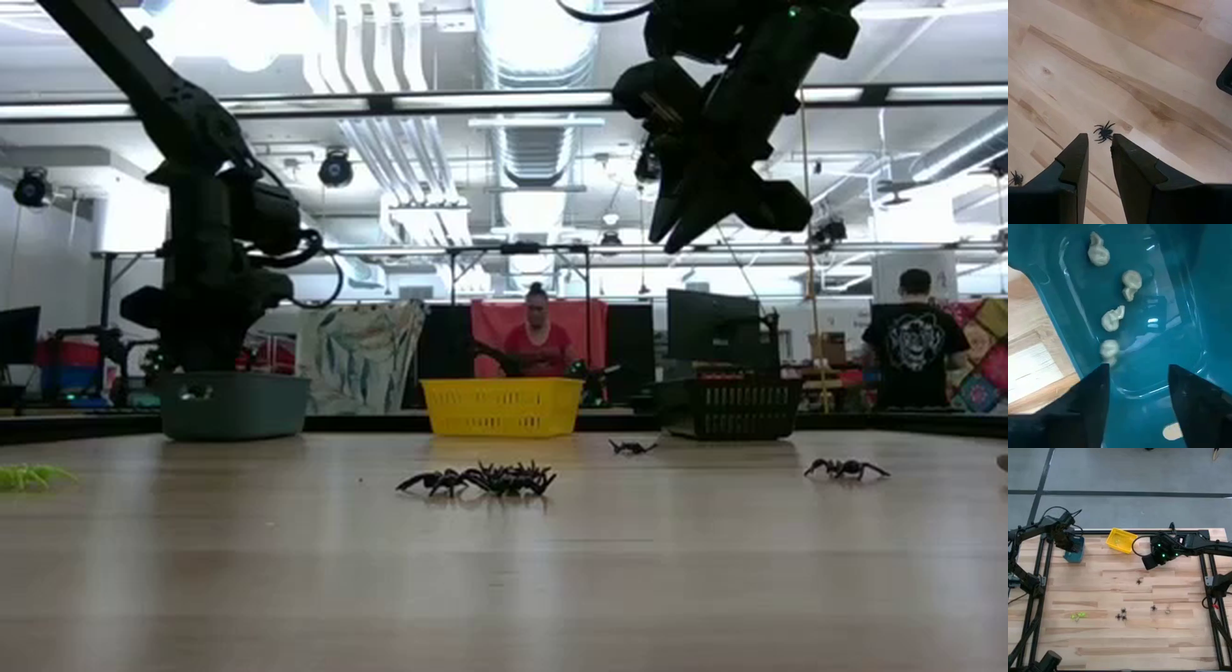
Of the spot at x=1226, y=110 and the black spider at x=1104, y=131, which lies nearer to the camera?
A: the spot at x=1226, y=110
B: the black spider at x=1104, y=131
A
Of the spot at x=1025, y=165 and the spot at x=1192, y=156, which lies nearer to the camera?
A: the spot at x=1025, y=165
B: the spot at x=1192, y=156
B
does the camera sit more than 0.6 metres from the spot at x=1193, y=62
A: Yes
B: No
B
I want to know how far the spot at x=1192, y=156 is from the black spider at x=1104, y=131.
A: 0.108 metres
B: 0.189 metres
A
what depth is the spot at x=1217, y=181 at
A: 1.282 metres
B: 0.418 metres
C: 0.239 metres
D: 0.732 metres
C
